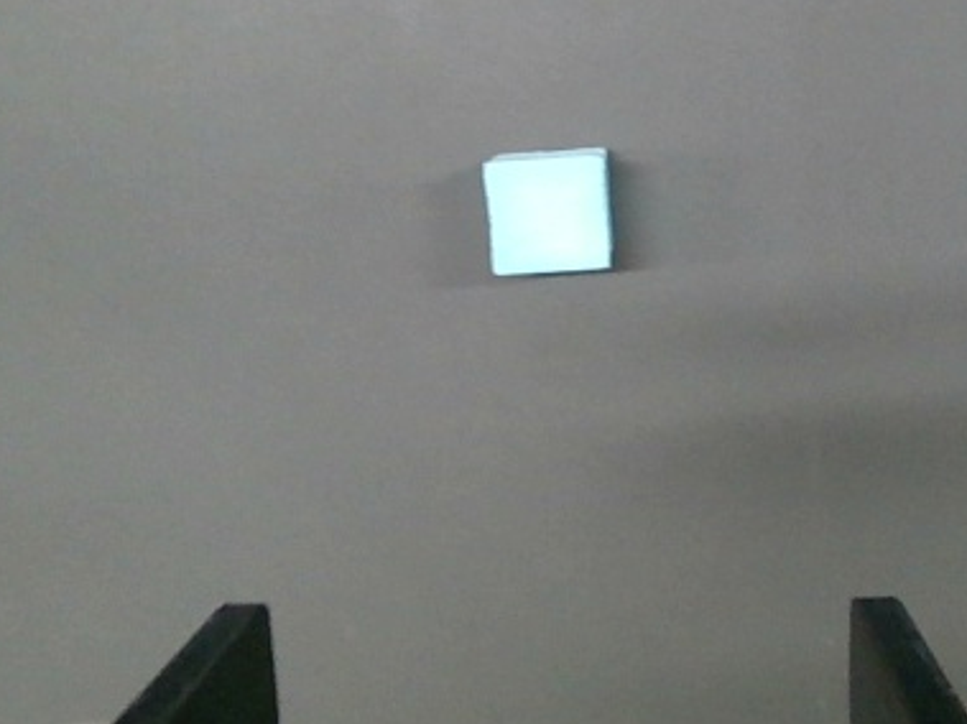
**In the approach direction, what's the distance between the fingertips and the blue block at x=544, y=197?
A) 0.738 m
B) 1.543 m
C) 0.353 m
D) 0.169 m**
C) 0.353 m

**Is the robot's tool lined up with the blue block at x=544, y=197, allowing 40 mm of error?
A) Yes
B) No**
B) No

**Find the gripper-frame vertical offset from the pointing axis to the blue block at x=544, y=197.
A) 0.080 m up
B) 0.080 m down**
A) 0.080 m up

